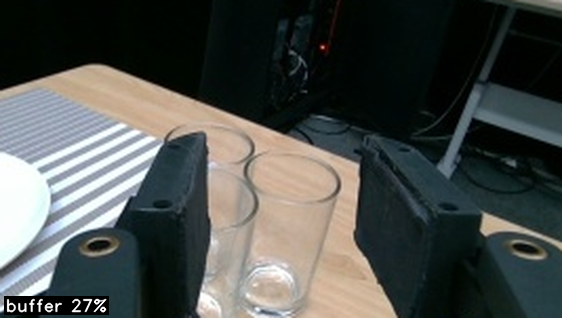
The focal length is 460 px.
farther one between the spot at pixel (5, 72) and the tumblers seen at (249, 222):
spot at pixel (5, 72)
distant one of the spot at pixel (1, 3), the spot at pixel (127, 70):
spot at pixel (127, 70)
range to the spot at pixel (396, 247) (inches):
3.5
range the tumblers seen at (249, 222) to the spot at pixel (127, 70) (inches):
55.7
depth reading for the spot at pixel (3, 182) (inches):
15.6
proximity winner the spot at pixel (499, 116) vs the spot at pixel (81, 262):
spot at pixel (81, 262)
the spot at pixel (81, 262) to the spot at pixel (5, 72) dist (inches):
58.3
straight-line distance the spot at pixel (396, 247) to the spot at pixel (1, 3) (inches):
56.9
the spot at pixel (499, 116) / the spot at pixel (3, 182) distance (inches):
67.3
